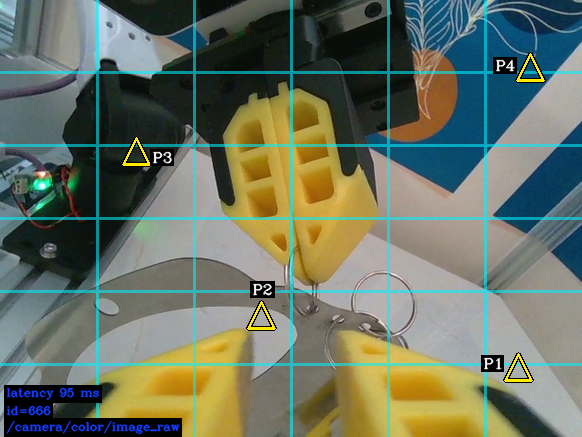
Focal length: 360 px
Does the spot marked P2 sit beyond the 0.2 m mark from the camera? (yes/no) yes
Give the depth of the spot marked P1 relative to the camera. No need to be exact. 0.56 m
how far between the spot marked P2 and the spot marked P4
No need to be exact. 0.59 m
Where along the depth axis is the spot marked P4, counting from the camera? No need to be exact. 0.59 m
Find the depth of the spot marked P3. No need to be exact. 0.31 m
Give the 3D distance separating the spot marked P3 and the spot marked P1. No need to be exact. 0.63 m
